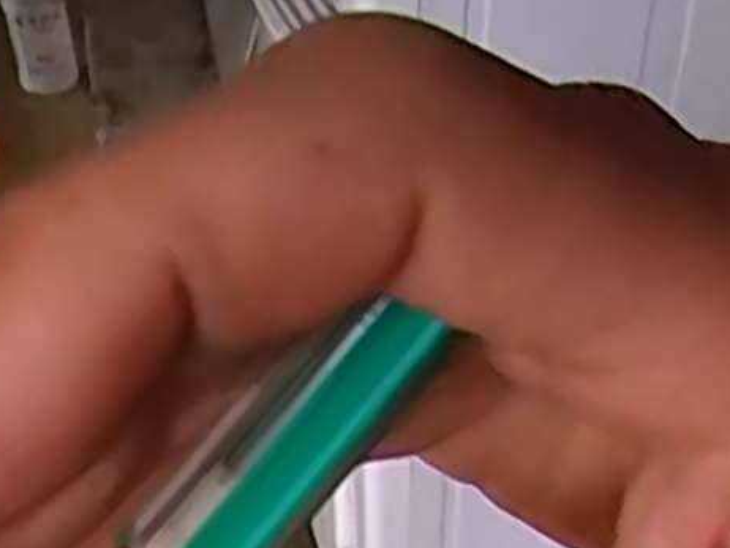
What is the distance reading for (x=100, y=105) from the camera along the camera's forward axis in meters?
1.071

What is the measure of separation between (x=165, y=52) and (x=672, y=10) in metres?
0.723

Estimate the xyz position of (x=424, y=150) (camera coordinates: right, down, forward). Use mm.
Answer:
(4, -9, 83)

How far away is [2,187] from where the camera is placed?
111.9 cm

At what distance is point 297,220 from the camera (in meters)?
0.079

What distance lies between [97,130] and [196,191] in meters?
1.031

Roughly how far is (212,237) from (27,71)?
118.2cm

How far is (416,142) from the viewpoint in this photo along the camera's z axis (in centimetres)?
8.3

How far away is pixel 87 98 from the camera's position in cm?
111.5

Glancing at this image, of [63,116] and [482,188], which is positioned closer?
[482,188]

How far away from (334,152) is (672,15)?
1.351 ft

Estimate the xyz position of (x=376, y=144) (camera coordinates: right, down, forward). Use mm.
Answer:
(1, -9, 80)

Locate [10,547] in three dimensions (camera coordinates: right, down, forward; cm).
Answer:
(-3.5, 2.7, 11.8)

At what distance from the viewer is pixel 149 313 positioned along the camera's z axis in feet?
0.249

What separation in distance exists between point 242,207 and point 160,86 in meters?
0.995

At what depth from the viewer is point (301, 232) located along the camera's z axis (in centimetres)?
7.9

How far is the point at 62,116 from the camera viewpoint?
1132 mm

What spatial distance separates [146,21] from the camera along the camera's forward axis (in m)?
1.226

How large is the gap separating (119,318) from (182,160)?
11mm
